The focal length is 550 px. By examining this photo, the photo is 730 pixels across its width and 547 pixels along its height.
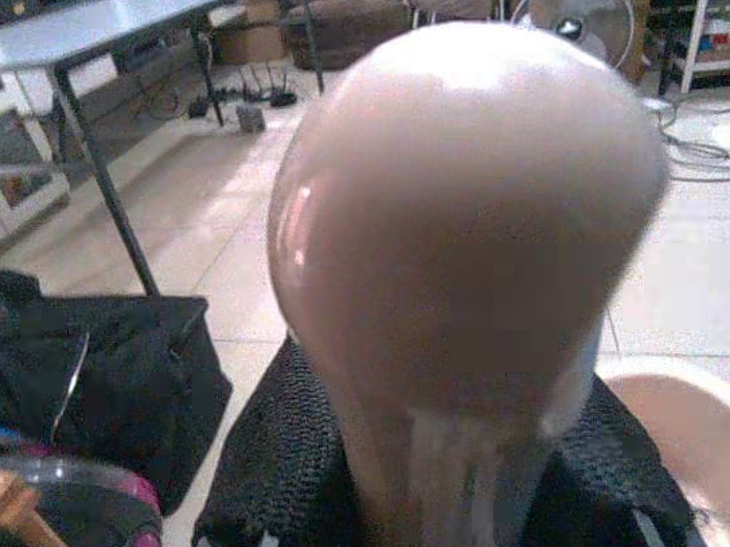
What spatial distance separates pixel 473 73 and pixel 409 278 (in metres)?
0.025

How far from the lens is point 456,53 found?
64 millimetres

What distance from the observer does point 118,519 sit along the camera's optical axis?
73.9 cm

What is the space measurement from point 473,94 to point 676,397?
0.483 meters

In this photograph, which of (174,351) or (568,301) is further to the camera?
(174,351)

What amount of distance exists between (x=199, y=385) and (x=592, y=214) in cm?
97.8

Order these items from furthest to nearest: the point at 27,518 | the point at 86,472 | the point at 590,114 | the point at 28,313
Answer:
the point at 28,313, the point at 86,472, the point at 27,518, the point at 590,114

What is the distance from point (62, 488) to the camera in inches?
27.48

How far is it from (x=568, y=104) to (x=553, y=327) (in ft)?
0.085

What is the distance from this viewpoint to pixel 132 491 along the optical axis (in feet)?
2.538

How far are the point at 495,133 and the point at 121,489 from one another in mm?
842

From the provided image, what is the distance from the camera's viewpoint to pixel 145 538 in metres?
0.777

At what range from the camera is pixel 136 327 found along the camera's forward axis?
896mm

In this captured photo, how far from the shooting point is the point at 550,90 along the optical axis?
2.44 inches

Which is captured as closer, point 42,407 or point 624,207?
point 624,207

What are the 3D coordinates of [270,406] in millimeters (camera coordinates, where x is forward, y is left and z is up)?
(70, 12, -17)

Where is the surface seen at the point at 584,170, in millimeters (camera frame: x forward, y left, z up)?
(61, -25, 12)

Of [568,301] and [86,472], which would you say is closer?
[568,301]

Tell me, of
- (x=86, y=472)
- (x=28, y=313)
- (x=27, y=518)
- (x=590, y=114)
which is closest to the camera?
(x=590, y=114)

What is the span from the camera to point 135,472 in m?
0.822

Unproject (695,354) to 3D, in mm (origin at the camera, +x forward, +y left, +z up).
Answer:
(1034, -627, -153)

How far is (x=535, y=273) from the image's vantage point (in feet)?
0.203
